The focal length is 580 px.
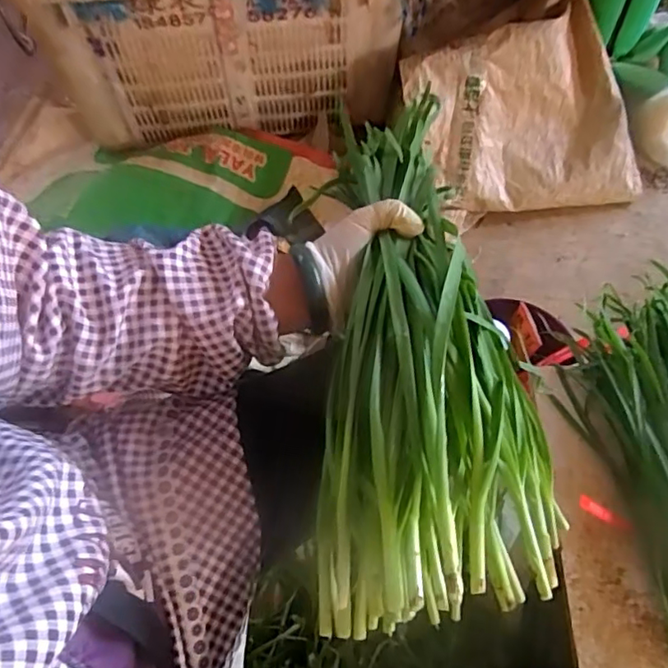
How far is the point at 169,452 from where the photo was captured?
448mm

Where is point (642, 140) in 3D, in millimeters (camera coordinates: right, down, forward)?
(663, -404, 1265)

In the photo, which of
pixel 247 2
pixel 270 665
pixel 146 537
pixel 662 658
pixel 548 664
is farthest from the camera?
pixel 247 2

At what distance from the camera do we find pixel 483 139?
1163 mm

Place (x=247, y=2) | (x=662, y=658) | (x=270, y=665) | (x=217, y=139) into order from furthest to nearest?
(x=217, y=139) → (x=247, y=2) → (x=270, y=665) → (x=662, y=658)

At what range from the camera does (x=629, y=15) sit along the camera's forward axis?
1228mm

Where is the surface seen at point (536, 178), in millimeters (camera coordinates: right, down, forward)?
(413, -304, 1198)

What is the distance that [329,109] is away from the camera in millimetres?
1263

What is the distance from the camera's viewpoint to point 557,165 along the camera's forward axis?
3.928 ft

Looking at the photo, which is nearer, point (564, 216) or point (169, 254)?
point (169, 254)

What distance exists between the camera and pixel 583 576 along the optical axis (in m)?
0.55

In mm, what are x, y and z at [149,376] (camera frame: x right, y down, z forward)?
(-137, 35, 444)

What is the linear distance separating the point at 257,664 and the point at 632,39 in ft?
4.52

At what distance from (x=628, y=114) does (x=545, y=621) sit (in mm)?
1098

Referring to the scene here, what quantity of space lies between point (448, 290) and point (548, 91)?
0.95 metres

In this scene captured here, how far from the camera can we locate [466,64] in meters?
1.12

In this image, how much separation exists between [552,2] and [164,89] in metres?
0.76

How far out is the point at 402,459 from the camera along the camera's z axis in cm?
35.6

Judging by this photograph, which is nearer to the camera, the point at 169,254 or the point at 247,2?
the point at 169,254

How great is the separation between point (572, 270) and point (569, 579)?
749 millimetres

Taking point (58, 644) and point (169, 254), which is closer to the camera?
point (58, 644)

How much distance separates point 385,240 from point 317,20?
0.78 meters

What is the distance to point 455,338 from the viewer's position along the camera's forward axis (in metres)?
0.38
